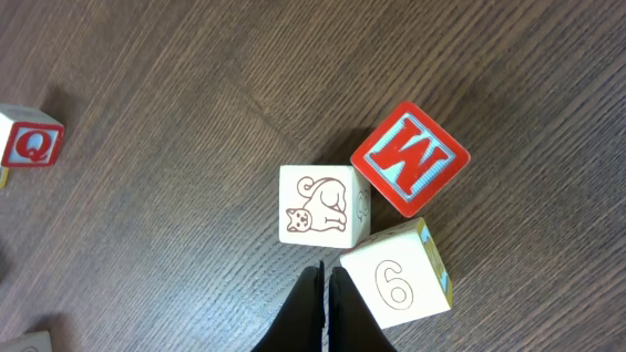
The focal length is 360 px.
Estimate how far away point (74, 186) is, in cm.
22.5
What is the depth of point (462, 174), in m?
0.14
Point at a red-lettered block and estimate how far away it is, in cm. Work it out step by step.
Pixel: (409, 158)
Edge pixels: (378, 189), (439, 127)
Size in pixels = √((439 - 378)² + (189 - 127)²) = 87 px
Real size ≈ 3.0 cm
Depth = focal length · real size / size in pixels = 360 · 3.0 / 87 = 12.4 cm
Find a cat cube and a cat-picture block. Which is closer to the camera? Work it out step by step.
Cat cube: pixel (20, 134), depth ≈ 20.8 cm
Cat-picture block: pixel (325, 190), depth ≈ 13.3 cm
Depths: 13.3 < 20.8
Closer to the camera: cat-picture block
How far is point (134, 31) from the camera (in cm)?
21.0
